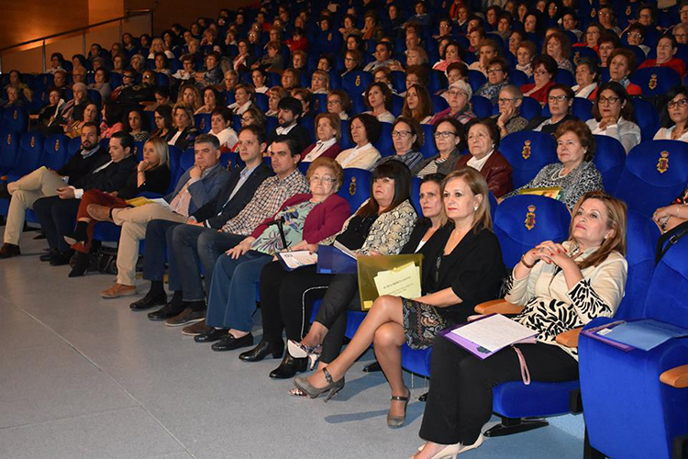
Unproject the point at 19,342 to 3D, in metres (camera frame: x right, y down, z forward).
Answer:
(-1.65, 0.58, 3.93)

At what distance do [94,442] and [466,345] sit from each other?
1366mm

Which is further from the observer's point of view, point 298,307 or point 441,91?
point 441,91

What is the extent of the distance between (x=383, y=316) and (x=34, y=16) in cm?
1392

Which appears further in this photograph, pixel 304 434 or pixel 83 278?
pixel 83 278

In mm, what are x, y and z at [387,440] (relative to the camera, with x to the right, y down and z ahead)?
(159, 771, 2832)

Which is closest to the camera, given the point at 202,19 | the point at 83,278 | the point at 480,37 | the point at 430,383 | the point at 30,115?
the point at 430,383

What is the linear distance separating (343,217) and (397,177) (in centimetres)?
49

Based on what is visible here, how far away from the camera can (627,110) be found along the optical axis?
4.58 metres

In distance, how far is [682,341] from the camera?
2.15 m

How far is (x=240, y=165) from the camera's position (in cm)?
569

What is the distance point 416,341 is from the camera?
2.88 meters

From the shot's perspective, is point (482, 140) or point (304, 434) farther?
point (482, 140)

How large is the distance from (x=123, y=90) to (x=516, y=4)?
4.82m

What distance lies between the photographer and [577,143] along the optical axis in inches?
148

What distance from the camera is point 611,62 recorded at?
557 cm

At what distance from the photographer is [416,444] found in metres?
2.78

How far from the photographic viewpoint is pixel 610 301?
2512mm

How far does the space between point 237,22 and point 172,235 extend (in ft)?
27.8

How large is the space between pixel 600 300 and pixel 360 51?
5898 millimetres

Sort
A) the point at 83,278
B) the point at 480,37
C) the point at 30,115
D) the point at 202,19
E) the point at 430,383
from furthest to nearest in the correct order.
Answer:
the point at 202,19 > the point at 30,115 > the point at 480,37 > the point at 83,278 > the point at 430,383

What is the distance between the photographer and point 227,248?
4.31m

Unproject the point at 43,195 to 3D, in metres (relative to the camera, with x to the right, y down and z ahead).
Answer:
(-2.48, -0.28, 6.40)
